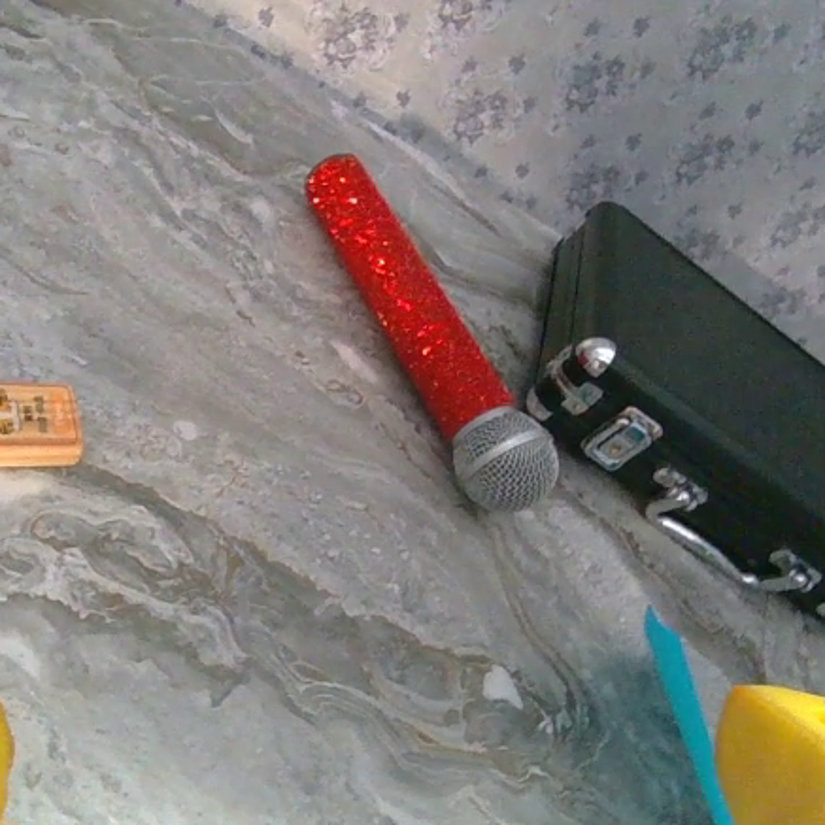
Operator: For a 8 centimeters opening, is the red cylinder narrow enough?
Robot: Yes.
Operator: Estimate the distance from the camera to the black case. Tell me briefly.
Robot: 41.5 centimeters from the camera.
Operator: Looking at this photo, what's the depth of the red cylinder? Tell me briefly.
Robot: Roughly 37.6 centimeters.
